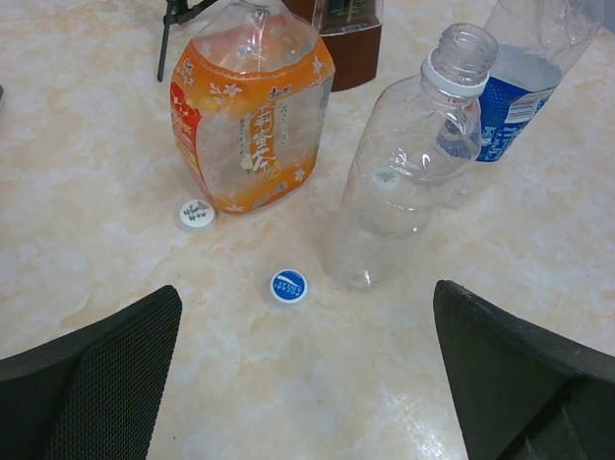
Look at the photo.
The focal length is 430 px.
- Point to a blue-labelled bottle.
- (515,98)
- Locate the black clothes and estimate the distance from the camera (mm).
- I can't spot any black clothes.
